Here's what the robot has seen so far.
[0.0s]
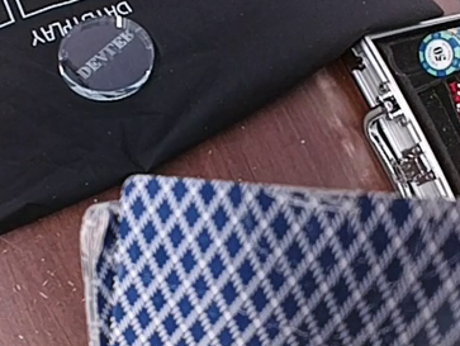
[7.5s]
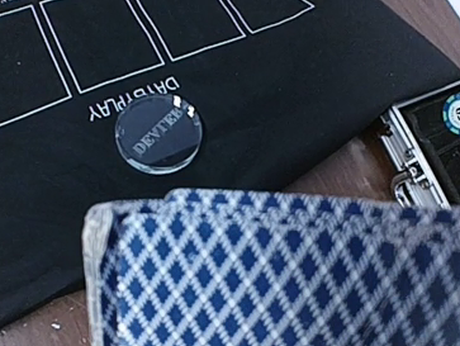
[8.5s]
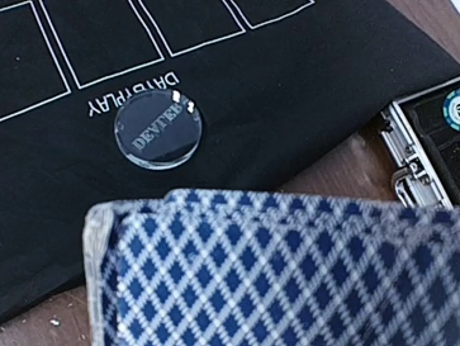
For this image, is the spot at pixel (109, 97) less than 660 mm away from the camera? Yes.
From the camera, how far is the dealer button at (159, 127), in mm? Around 291 mm.
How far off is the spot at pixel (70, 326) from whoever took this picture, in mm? Around 239 mm.
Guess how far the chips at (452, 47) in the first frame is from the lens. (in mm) Around 335 mm.
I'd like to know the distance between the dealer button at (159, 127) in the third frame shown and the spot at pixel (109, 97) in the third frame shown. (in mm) Around 44 mm.
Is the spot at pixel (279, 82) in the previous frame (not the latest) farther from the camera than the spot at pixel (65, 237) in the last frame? Yes.
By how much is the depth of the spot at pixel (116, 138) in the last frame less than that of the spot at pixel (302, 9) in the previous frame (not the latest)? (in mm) 93 mm.
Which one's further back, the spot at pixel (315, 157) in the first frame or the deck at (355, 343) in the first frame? The spot at pixel (315, 157) in the first frame.
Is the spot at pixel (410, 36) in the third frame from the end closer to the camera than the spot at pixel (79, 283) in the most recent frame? No.
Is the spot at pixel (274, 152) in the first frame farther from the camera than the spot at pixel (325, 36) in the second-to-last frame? No.
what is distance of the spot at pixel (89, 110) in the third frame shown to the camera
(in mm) Around 287 mm.
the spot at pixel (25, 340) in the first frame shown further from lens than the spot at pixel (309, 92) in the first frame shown No.
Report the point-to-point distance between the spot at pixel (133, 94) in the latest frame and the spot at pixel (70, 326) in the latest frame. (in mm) Around 163 mm.
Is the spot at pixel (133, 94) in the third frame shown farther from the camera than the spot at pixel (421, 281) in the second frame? Yes.
